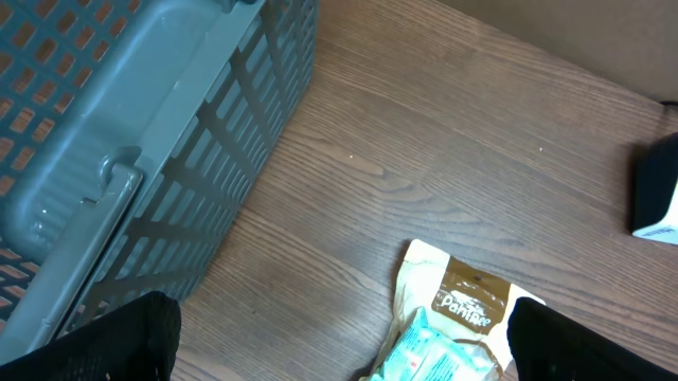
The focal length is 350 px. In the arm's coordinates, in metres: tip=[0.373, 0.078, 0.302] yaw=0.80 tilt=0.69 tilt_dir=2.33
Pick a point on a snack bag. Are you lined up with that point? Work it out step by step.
Snack bag: at (456, 301)
Where the gripper would land if lowered vertically: (329, 281)
Gap right in the picture: about 0.130 m
Gap up in the picture: about -0.017 m
Picture right, in the arm's axes = (cos(yaw), sin(yaw)) = (cos(0.80), sin(0.80)) = (0.697, 0.717)
Picture up, in the arm's axes = (-sin(yaw), cos(yaw)) = (-0.717, 0.697)
Move = gap right * picture right + gap up * picture up = 0.130 * (0.697, 0.717) + (-0.017) * (-0.717, 0.697) = (0.103, 0.081) m
New position = tip + move = (0.373, 0.078) + (0.103, 0.081) = (0.476, 0.159) m
Distance to move = sqrt(0.103^2 + 0.081^2) = 0.131 m
Lined up (within 0.02 m)? 0.131 >= 0.02, so no
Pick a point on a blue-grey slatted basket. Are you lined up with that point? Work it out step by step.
Blue-grey slatted basket: at (154, 86)
Where the gripper would land if lowered vertically: (329, 281)
Gap right in the picture: about -0.219 m
Gap up in the picture: about 0.230 m
Picture right, in the arm's axes = (cos(yaw), sin(yaw)) = (cos(0.80), sin(0.80)) = (0.697, 0.717)
Picture up, in the arm's axes = (-sin(yaw), cos(yaw)) = (-0.717, 0.697)
Move = gap right * picture right + gap up * picture up = -0.219 * (0.697, 0.717) + 0.230 * (-0.717, 0.697) = (-0.318, 0.003) m
New position = tip + move = (0.373, 0.078) + (-0.318, 0.003) = (0.055, 0.081) m
Distance to move = sqrt((-0.318)^2 + 0.003^2) = 0.318 m
Lined up (within 0.02 m)? 0.318 >= 0.02, so no
